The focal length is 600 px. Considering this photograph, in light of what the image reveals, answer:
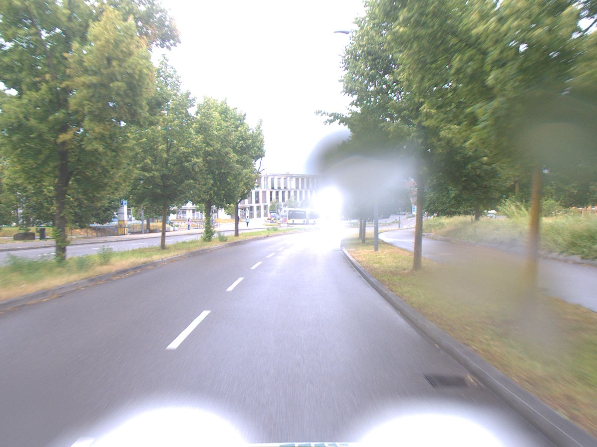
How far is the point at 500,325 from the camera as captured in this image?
310 inches

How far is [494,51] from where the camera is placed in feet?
20.8

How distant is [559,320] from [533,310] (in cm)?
34

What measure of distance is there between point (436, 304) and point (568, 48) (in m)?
5.23

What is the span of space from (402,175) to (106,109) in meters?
7.46

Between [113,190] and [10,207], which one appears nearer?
[113,190]

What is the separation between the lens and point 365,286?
46.7ft

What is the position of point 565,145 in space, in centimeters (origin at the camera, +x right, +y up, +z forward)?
(301, 84, 681)

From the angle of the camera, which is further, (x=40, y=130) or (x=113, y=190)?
(x=113, y=190)

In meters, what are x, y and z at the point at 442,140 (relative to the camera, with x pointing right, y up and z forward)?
(3.27, 1.80, 13.69)

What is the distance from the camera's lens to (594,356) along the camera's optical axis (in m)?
6.27

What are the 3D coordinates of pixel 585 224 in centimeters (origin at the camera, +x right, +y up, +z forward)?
(859, -3, 1808)

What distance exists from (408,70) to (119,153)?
420 inches

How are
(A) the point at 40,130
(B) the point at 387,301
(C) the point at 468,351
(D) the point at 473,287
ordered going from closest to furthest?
(C) the point at 468,351
(B) the point at 387,301
(D) the point at 473,287
(A) the point at 40,130

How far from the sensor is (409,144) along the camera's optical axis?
43.4ft

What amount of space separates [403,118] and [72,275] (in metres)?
8.59

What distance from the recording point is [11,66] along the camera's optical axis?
1566 cm

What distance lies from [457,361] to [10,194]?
47.6m

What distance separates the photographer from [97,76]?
544 inches

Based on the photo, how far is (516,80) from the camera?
6.59 meters

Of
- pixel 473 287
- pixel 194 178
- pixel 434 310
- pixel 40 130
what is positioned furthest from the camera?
pixel 194 178

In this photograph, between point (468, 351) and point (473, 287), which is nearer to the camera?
point (468, 351)

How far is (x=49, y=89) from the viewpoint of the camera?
585 inches
